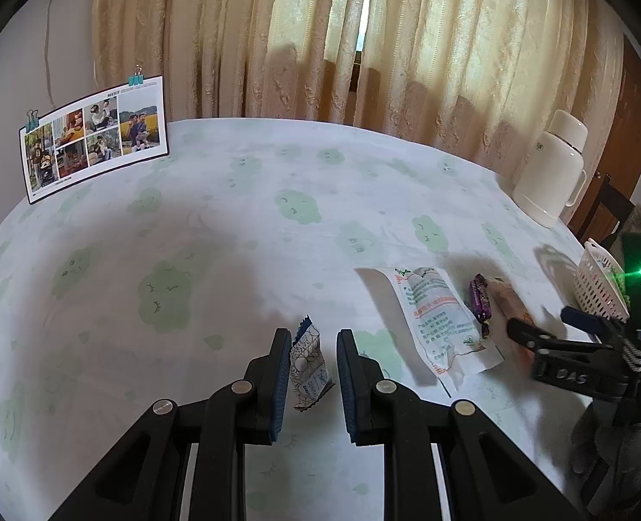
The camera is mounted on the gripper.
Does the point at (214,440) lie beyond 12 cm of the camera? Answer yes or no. no
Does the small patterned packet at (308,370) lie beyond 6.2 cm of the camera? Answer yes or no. yes
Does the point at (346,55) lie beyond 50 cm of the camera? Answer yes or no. yes
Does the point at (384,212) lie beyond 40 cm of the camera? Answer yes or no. no
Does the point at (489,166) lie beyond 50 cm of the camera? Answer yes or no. yes
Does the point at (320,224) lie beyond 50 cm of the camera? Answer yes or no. no
